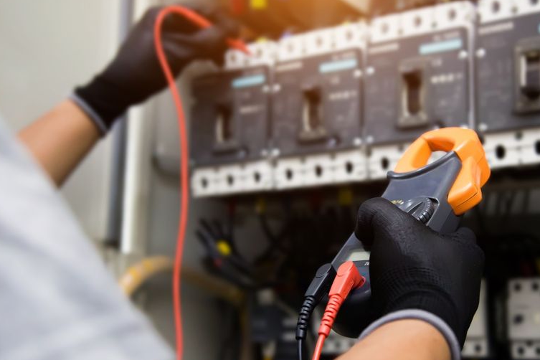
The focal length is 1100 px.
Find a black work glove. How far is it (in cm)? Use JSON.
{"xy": [145, 64], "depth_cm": 129.2}
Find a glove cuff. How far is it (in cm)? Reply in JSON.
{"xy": [439, 328], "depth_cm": 74.7}
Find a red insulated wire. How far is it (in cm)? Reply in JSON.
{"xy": [183, 148], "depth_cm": 133.3}
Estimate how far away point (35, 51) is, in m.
1.319
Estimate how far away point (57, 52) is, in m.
1.350
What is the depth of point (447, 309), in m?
0.763
